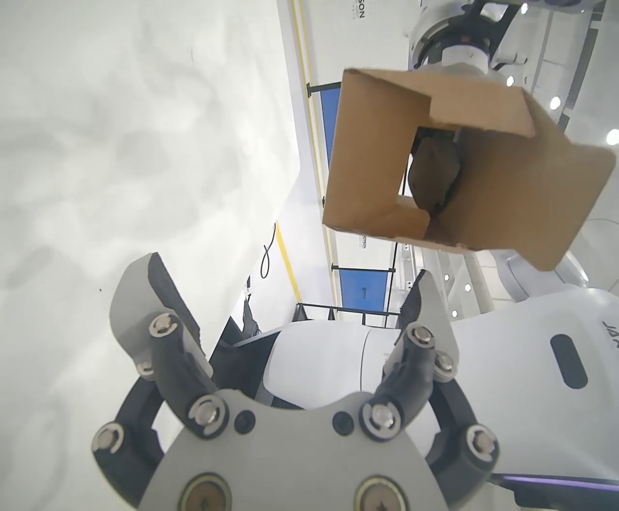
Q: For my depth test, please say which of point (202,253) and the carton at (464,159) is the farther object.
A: point (202,253)
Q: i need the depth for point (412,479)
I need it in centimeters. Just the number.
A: 4.6
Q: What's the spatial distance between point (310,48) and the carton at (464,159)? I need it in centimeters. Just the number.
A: 307.2
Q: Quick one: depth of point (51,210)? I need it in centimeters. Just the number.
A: 14.0
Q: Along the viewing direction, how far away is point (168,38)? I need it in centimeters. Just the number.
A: 21.0
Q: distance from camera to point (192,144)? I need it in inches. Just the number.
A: 10.2
